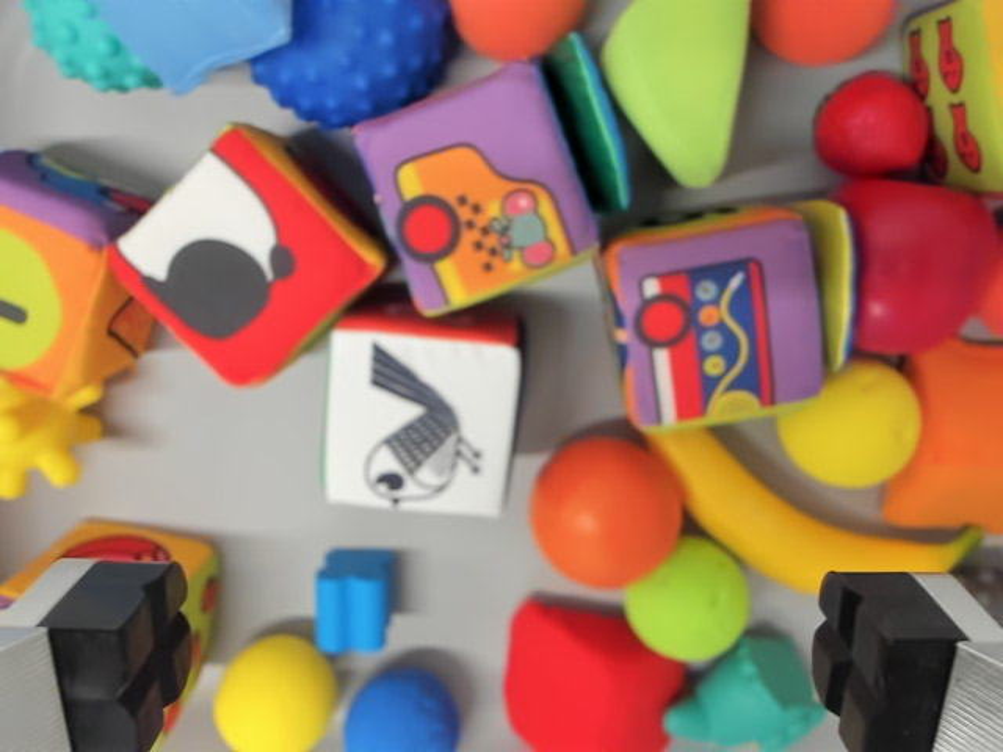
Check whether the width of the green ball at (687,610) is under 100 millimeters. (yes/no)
Yes.
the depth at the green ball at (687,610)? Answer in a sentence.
From where the picture was taken, the green ball at (687,610) is about 378 millimeters away.
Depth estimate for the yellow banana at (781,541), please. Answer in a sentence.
In this image, the depth of the yellow banana at (781,541) is roughly 388 millimeters.
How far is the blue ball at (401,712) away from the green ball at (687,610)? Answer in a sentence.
The distance of the blue ball at (401,712) from the green ball at (687,610) is about 153 millimeters.
